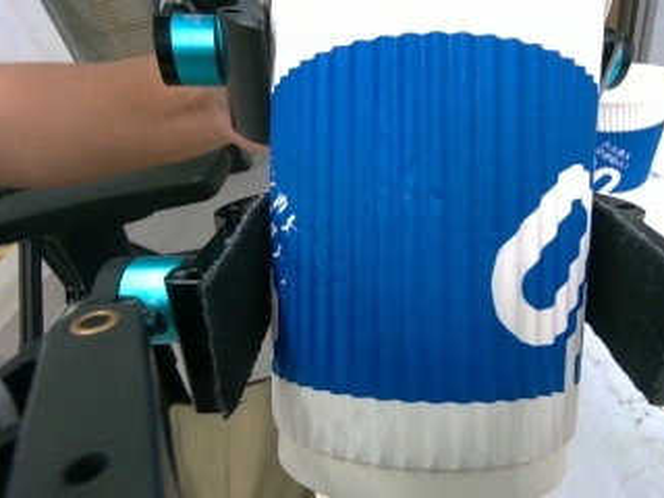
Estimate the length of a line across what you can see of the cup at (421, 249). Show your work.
True size ≈ 6.0 cm
Edge pixels: (272, 249), (588, 249)
Apparent size = 588 - 272 = 316 px
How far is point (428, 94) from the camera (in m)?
0.073
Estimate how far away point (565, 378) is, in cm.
8.4
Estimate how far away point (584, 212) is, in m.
0.084
